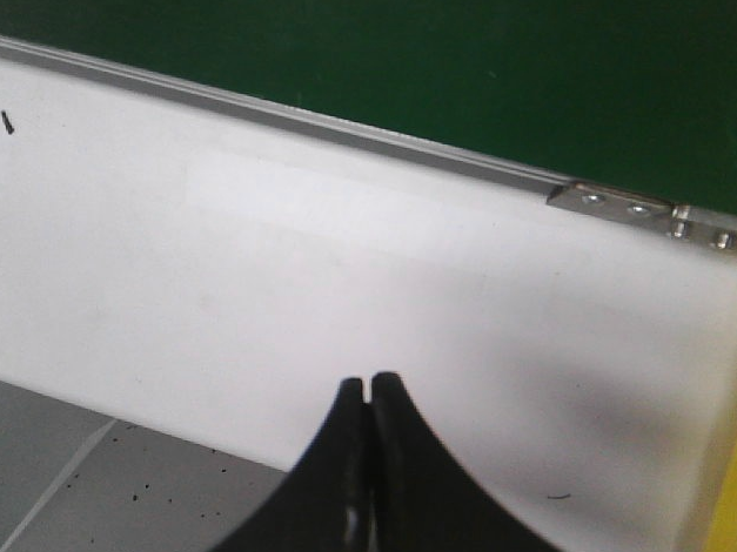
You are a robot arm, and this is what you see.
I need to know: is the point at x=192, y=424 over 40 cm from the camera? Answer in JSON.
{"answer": false}
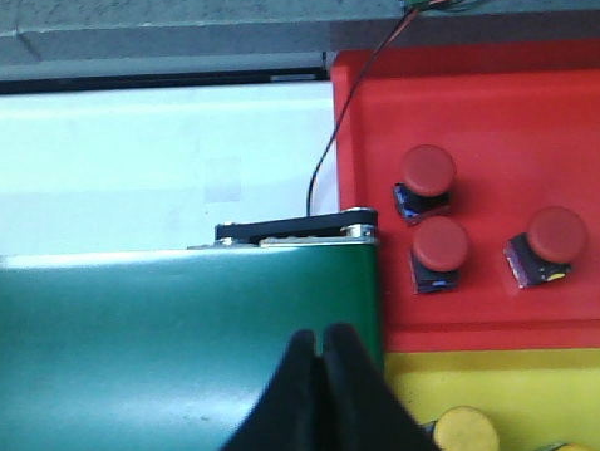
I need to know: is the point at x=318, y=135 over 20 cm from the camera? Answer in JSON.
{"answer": true}
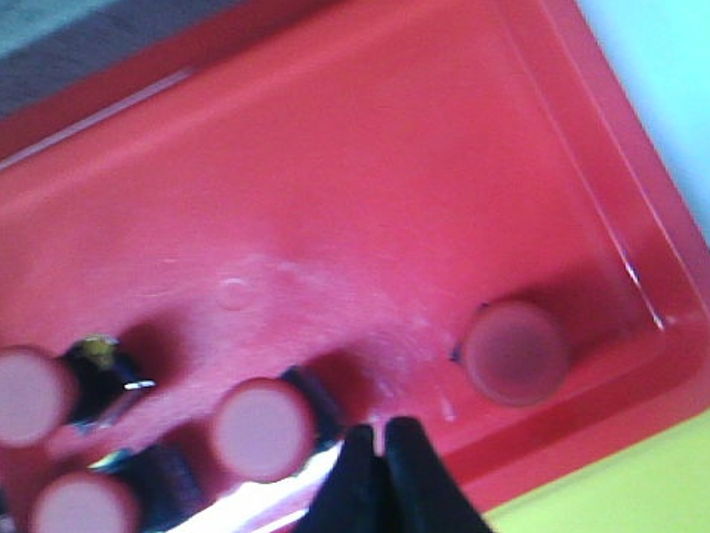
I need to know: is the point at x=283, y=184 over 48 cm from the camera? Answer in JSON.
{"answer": false}
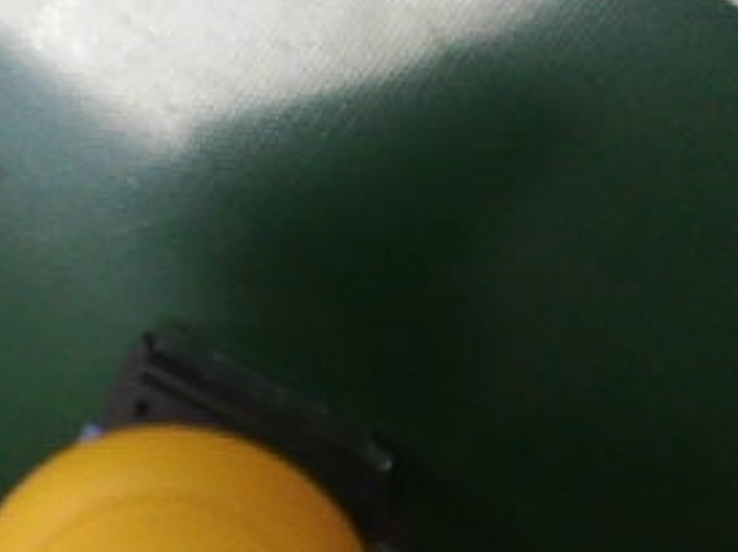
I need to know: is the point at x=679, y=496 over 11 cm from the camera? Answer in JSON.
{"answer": true}
